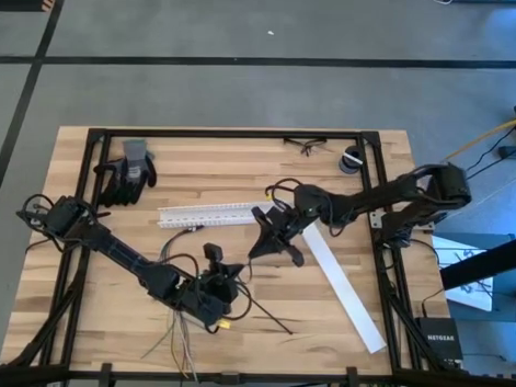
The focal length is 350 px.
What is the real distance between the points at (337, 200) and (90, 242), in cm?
55.6
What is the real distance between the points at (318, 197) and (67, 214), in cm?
52.4
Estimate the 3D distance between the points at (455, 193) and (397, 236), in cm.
25.5
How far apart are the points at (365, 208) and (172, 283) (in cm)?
46.0
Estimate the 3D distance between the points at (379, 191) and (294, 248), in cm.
22.3
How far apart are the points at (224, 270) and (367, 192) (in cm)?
38.4
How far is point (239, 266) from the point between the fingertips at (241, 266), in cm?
1.9
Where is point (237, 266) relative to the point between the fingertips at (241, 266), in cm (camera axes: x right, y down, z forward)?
-1.2, -0.4, -1.9
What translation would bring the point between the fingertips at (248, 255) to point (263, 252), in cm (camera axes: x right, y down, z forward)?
3.7, -0.8, 0.1
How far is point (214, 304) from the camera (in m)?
0.740
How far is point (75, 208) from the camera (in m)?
0.691
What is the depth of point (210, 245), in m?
0.850
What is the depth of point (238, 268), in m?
0.901
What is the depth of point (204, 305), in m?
0.726
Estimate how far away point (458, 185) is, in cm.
67.7
